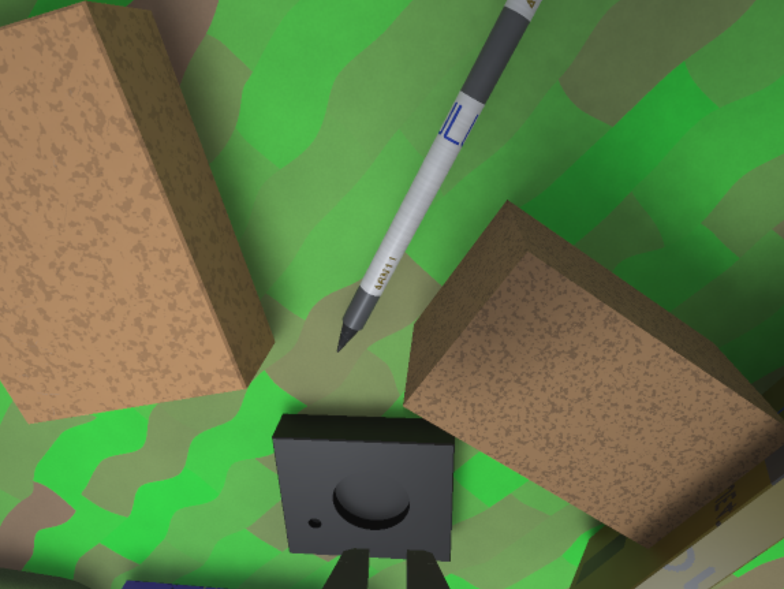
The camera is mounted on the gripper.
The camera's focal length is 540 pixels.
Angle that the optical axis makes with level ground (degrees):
66
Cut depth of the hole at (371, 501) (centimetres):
0.5
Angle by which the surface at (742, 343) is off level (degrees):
0
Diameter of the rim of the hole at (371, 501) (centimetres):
2.9
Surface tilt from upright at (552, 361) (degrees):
90
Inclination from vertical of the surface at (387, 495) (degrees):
90
